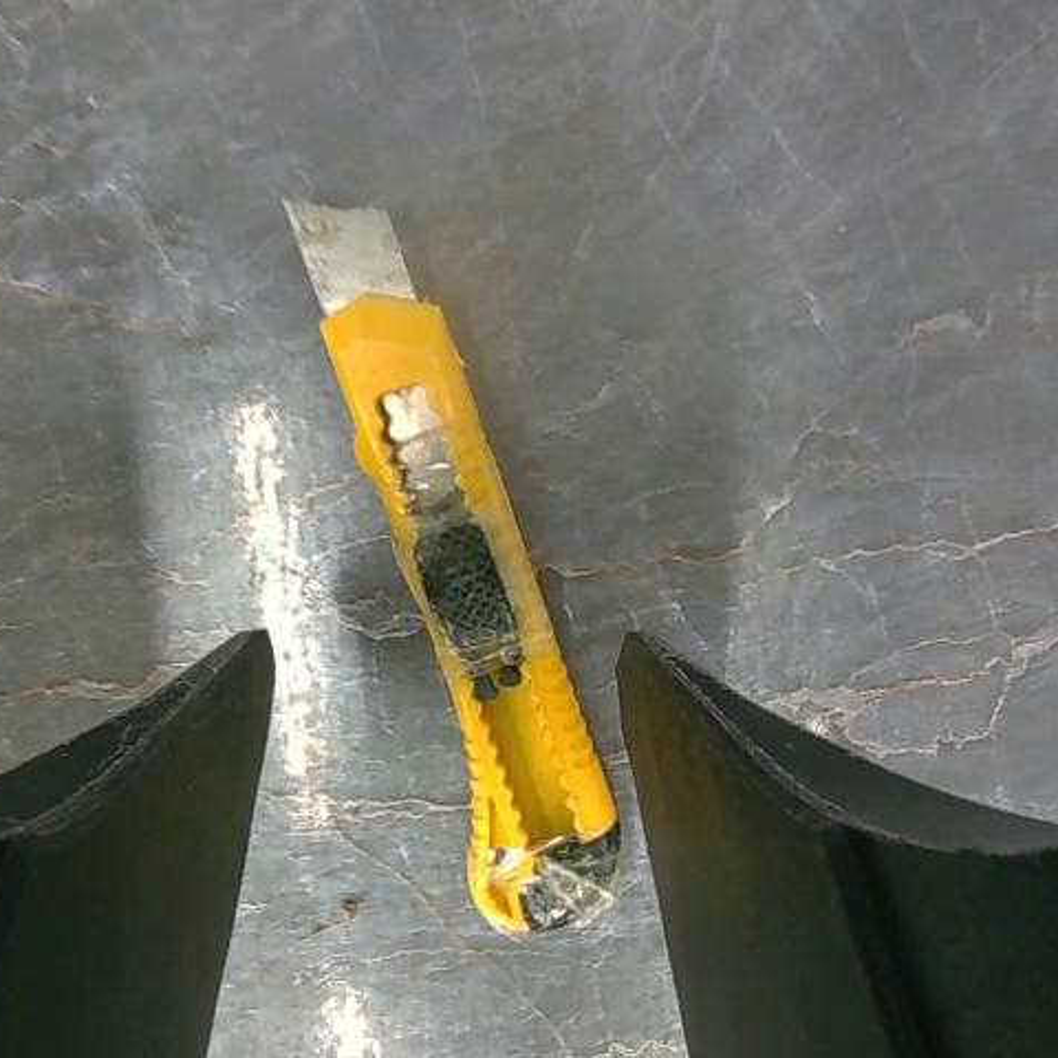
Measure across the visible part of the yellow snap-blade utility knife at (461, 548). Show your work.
Actual span ~ 14.4 cm
Endpoints: (370, 210), (564, 925)
Span in pixels = sqrt((564 - 370)**2 + (925 - 210)**2) = 741 px
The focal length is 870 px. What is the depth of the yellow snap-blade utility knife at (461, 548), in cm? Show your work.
Distance from the camera = focal length * actual span / span in pixels = 870 * 14.4 / 741 = 16.9 cm
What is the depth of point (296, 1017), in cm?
19.5
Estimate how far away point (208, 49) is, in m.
0.16
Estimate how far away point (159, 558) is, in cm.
17.8
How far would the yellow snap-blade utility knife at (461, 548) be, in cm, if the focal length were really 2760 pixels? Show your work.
Distance from the camera = focal length * actual span / span in pixels = 2760 * 14.4 / 741 = 53.6 cm
